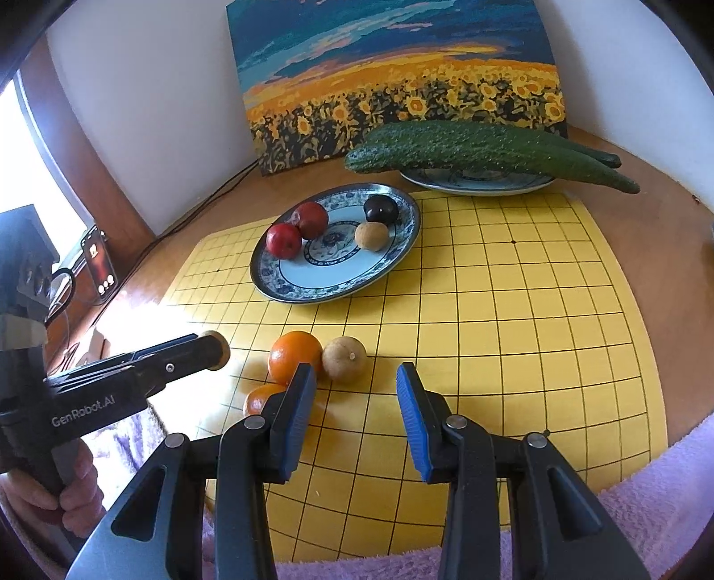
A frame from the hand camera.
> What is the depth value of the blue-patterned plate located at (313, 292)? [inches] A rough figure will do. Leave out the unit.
8
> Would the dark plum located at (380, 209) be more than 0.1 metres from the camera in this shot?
yes
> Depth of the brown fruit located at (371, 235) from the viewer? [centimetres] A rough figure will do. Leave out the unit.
19
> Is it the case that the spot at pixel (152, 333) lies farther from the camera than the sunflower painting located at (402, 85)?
no
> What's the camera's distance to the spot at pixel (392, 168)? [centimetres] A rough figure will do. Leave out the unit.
24
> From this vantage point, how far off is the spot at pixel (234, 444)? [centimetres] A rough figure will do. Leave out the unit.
6
